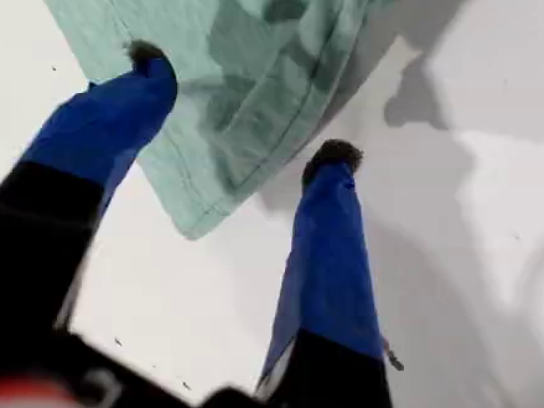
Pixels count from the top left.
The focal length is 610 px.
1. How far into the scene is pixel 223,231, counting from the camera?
I'd say 203mm.
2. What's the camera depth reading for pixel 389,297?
Roughly 180mm from the viewpoint.
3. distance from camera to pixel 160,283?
Its depth is about 228mm.
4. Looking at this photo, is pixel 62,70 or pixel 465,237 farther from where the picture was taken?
Probably pixel 62,70.
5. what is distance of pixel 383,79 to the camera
Depth: 156mm.
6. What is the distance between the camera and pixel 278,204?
187mm, roughly.
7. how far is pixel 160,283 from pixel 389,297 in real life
roughly 90mm
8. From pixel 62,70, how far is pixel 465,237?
It's about 143mm.
